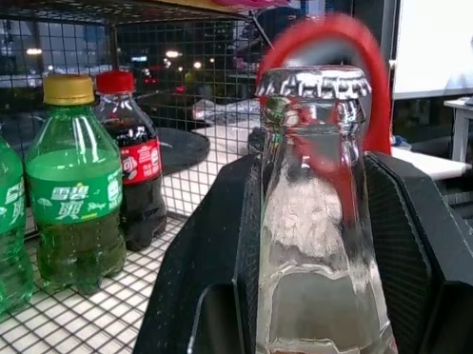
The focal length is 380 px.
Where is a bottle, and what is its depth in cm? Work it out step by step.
Location: (72, 162)
Edge pixels: (68, 75), (80, 291)
Size in pixels = √((80 − 68)² + (291 − 75)²) = 216 px
Real size ≈ 15.8 cm
Distance = focal length × real size / size in pixels = 380 × 15.8 / 216 = 27.8 cm
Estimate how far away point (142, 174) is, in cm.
32.1
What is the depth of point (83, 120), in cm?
26.1
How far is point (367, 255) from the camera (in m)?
0.09
